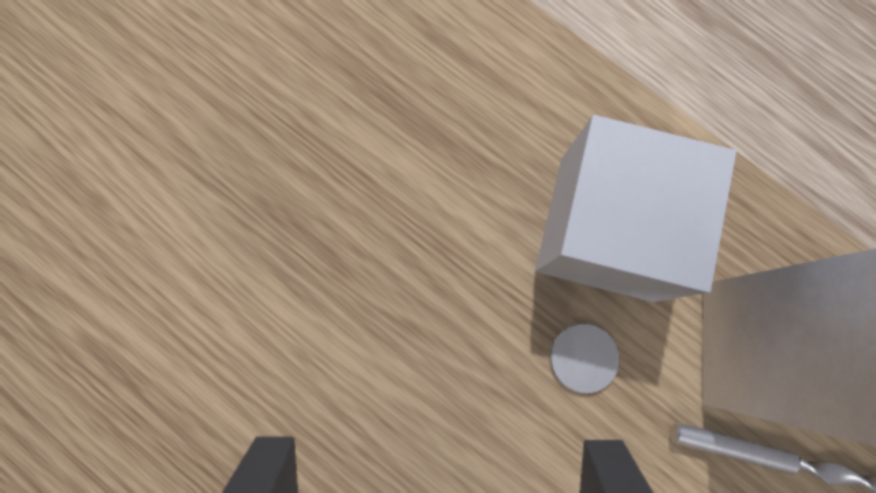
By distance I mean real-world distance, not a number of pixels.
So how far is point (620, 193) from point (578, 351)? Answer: approx. 0.05 m
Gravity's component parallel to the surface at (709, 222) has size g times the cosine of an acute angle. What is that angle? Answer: approx. 90 degrees
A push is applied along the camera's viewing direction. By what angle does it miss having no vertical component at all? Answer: approx. 81 degrees
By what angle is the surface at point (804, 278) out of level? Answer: approx. 90 degrees
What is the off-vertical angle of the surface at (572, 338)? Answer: approx. 90 degrees
